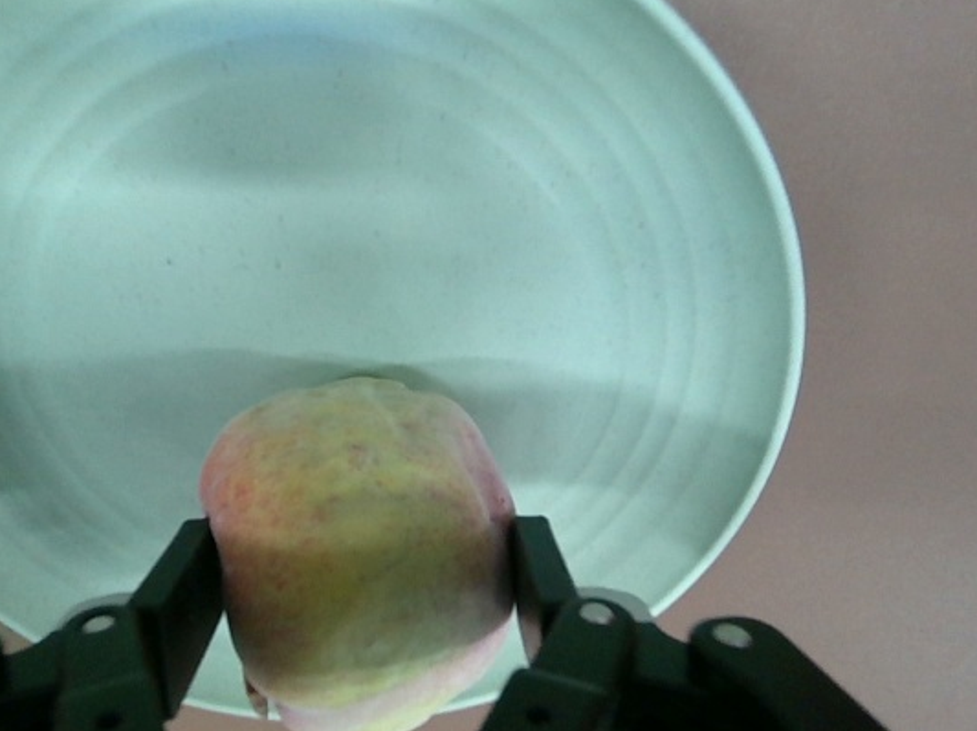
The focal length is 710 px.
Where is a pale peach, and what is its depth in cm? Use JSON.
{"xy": [358, 550], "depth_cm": 12.7}
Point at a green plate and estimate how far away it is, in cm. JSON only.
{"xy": [279, 176], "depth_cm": 15.6}
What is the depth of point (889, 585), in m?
0.21
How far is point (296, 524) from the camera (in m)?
0.13
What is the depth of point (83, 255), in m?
0.16
